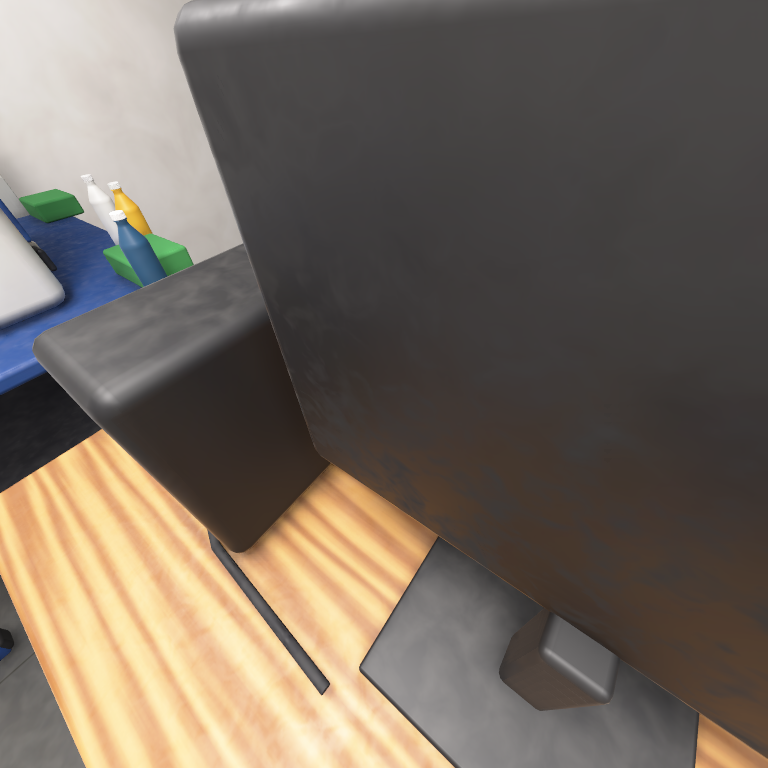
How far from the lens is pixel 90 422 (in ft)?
4.392

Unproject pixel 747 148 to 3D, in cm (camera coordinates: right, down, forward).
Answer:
(9.3, -6.0, 8.7)

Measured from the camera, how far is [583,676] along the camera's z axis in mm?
279

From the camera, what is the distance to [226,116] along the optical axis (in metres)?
0.188

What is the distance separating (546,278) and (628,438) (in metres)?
0.086

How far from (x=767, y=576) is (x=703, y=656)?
111 millimetres

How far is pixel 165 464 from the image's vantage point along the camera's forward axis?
14.72 inches

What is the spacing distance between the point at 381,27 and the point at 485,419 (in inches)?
7.24

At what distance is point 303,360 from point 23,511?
2.491 feet

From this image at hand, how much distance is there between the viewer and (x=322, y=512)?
61.9 cm

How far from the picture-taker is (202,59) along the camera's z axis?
0.175 metres

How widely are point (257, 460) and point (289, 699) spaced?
0.311m

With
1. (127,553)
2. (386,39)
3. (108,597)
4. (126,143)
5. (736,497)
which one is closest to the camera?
(386,39)

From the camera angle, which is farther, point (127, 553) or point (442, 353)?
point (127, 553)

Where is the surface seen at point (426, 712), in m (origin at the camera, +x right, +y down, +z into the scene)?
(0.052, 0.406, 0.418)

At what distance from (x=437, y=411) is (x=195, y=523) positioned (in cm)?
59.0

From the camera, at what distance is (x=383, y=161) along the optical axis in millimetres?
148

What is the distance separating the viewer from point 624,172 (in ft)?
0.339

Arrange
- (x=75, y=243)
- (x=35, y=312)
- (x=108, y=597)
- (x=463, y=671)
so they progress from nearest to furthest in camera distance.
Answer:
(x=463, y=671), (x=108, y=597), (x=35, y=312), (x=75, y=243)

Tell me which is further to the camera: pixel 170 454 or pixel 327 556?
pixel 327 556

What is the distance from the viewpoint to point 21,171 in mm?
2028

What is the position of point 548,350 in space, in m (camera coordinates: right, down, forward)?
(0.075, -0.015, 0.155)

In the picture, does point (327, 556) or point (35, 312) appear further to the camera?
point (35, 312)
